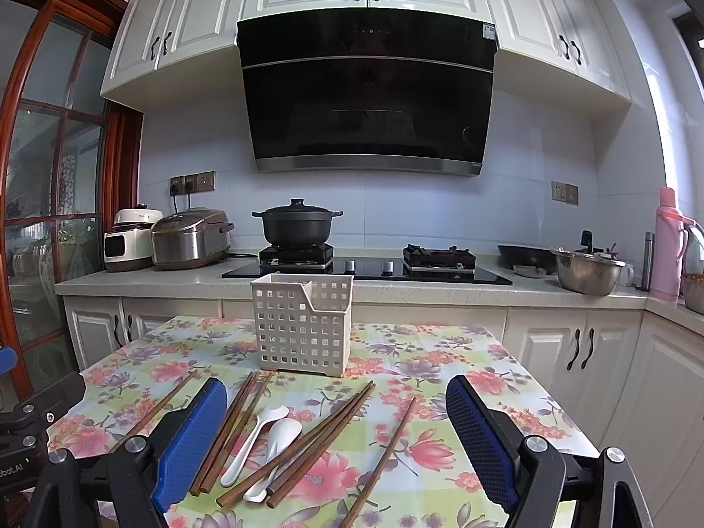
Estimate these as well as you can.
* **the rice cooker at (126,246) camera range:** 985 mm.
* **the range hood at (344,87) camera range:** 896 mm.
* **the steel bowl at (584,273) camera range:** 636 mm.
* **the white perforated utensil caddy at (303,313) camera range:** 456 mm.
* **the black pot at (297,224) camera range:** 913 mm.
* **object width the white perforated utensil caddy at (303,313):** 149 mm.
